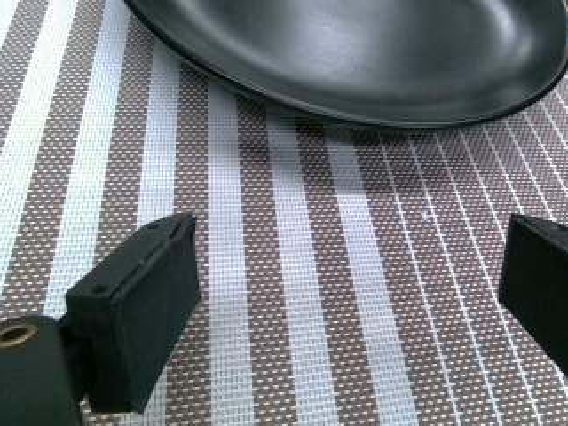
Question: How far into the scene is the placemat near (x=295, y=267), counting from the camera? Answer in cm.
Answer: Depth: 12.4 centimeters.

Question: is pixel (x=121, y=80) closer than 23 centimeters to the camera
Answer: yes

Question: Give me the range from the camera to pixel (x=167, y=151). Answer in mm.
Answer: It's 142 millimeters away.

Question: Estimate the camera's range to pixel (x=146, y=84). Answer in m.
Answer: I'd say 0.158 meters.

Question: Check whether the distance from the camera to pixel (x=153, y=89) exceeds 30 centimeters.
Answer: no

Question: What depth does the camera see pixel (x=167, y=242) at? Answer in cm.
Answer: Around 7.9 centimeters.

